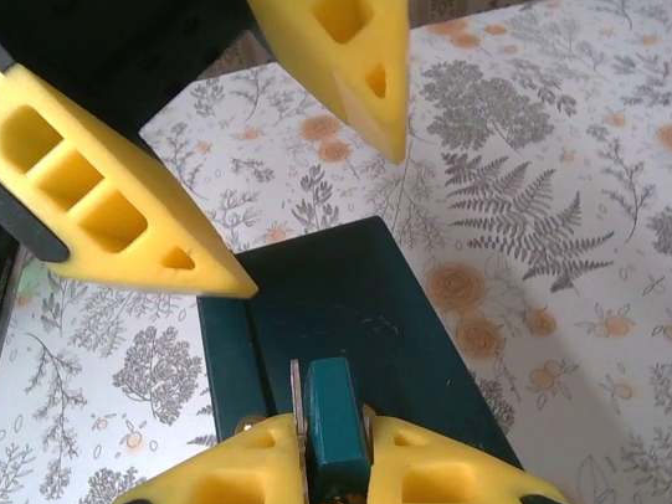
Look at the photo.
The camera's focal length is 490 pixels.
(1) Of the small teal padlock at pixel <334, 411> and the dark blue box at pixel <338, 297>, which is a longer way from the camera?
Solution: The dark blue box, I'd say.
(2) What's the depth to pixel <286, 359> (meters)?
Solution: It's 0.164 m away.
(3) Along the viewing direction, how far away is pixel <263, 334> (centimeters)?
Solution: About 17.1 cm from the camera.
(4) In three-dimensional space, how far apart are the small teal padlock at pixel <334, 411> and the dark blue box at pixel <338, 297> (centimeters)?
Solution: Around 9.6 cm, point to point.
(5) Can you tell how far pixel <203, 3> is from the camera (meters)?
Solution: Close to 0.127 m.
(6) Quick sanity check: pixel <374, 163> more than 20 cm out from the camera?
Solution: Yep
